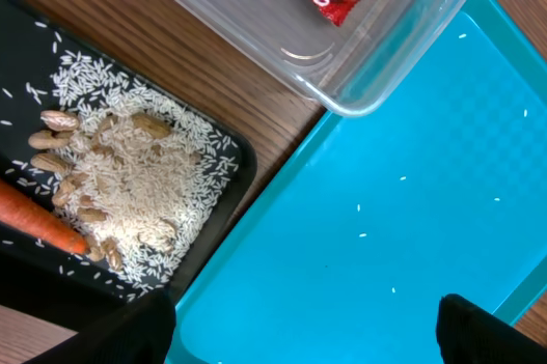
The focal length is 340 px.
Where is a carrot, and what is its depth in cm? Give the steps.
Location: (0, 201)
Edge pixels: (14, 228), (32, 203)
Apparent span = √((32 − 14)² + (228 − 203)²) = 31 px
Real span ≈ 2.1 cm
Depth = focal length × real span ÷ apparent span = 340 × 2.1 ÷ 31 = 23.0 cm
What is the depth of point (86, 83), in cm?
23.8
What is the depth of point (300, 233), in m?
0.298
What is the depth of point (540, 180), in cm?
33.2
